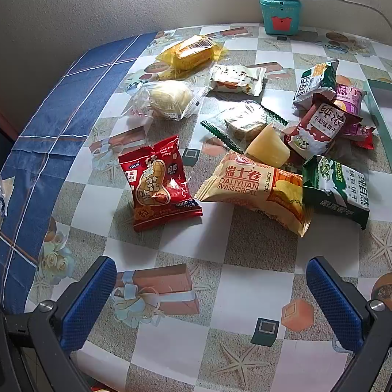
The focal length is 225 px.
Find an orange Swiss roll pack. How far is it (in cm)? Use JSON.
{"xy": [256, 189], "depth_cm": 18.5}
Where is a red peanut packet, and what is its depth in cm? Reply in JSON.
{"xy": [158, 183], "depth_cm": 21.2}
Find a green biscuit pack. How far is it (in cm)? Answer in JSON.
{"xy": [338, 191], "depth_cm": 17.2}
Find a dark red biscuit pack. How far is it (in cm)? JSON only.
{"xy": [319, 127], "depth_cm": 20.7}
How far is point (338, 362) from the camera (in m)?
0.134
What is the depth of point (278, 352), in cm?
15.2
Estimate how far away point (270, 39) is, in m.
0.366
